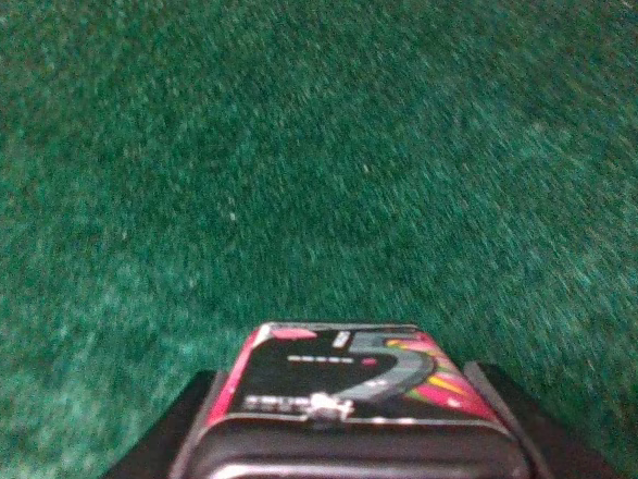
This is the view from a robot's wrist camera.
**Question:** How far does point <188, 210> sit from point <87, 425>?
a: 8 centimetres b: 15 centimetres
**Answer:** a

**Question:** Give me the direct distance from point <550, 23> to point <336, 261>.
a: 3 centimetres b: 6 centimetres c: 11 centimetres d: 21 centimetres
**Answer:** c

**Question:** What's the straight distance from point <47, 268> over to point <632, 32>?
a: 21 centimetres b: 2 centimetres c: 10 centimetres d: 5 centimetres
**Answer:** a

